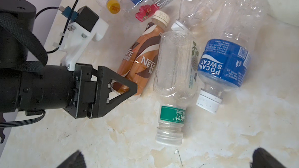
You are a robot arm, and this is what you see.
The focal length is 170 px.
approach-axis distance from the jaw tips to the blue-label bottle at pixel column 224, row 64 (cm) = 14
